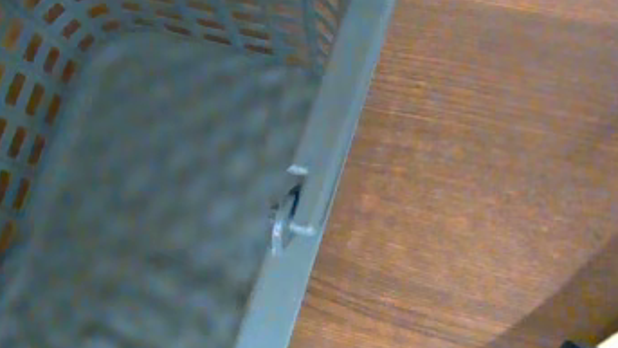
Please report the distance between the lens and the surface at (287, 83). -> 473 mm
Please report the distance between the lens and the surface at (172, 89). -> 486 mm
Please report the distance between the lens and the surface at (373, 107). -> 489 mm
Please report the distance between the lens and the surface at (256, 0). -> 396 mm
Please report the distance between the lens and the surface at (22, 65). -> 427 mm
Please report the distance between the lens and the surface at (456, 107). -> 481 mm
